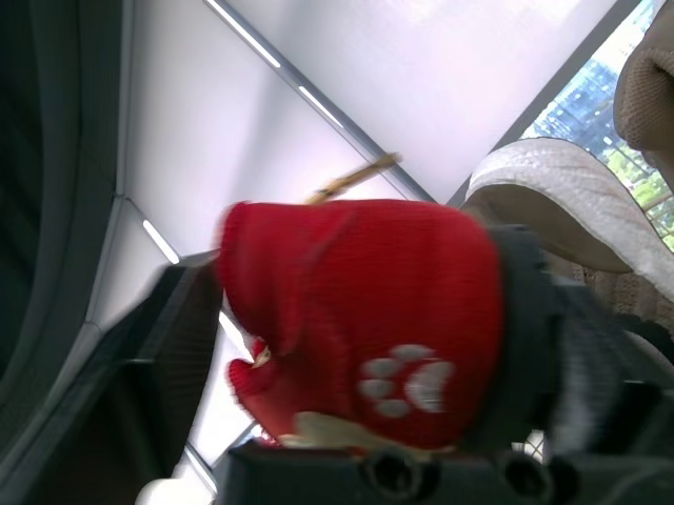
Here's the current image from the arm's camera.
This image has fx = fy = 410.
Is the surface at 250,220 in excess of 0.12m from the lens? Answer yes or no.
No
